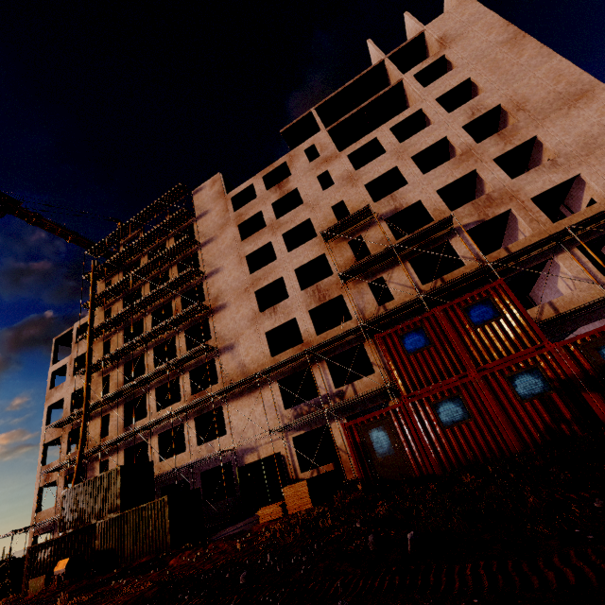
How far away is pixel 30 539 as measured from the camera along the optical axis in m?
27.7

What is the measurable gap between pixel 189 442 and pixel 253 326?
1019 cm

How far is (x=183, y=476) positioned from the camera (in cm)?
2083

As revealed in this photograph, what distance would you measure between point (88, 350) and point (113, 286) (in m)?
7.25

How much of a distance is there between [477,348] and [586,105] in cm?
2055

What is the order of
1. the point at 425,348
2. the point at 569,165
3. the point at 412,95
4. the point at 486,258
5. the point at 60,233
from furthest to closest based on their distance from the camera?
the point at 60,233, the point at 412,95, the point at 569,165, the point at 486,258, the point at 425,348

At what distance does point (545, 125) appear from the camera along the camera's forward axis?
19.9m

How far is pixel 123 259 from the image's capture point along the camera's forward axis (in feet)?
116

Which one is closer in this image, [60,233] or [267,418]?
[267,418]

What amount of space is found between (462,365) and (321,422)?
38.6 ft

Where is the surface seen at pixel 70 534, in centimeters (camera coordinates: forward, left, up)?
(1945, 1492, -1492)

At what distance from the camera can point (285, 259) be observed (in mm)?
25719

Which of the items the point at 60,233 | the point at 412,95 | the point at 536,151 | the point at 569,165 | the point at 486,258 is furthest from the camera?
the point at 60,233

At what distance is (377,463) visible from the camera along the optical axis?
10.5m

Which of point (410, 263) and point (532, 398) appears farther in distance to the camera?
point (410, 263)

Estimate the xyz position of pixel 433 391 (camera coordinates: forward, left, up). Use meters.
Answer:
(10.47, -4.53, -3.09)

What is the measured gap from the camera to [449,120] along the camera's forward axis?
23.2m

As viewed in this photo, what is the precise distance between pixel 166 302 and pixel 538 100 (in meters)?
34.3

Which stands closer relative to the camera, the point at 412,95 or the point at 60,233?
the point at 412,95

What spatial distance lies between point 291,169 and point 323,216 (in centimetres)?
725

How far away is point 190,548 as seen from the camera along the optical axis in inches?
523

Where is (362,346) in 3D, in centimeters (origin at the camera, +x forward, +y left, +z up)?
(2281, -453, -331)

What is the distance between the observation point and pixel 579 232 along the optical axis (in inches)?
664
